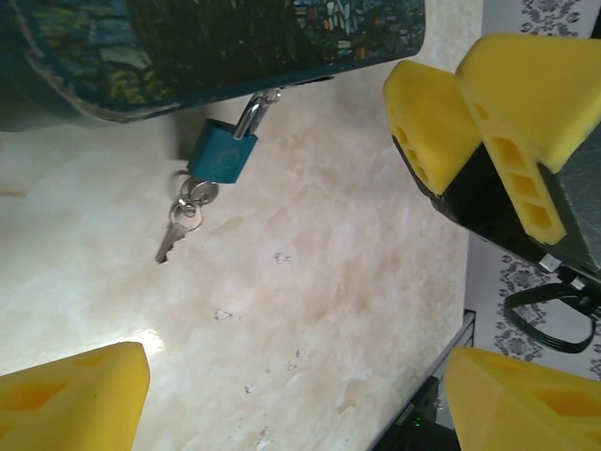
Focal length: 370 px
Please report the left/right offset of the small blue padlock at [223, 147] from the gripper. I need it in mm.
Estimate: 31 mm to the left.
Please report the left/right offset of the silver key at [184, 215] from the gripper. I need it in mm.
Estimate: 52 mm to the left.
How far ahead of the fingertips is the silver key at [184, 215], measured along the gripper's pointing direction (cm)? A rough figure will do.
9 cm forward.
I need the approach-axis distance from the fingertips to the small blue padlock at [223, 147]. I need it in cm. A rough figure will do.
Roughly 8 cm ahead of the tips.
